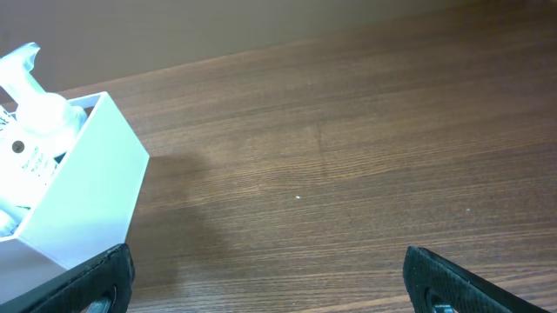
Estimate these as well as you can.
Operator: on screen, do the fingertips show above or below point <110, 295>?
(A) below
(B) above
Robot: B
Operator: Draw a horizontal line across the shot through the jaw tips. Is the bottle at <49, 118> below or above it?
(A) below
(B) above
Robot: B
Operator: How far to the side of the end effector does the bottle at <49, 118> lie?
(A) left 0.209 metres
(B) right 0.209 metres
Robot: A
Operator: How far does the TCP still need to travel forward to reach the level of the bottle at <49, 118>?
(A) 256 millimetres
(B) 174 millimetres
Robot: B
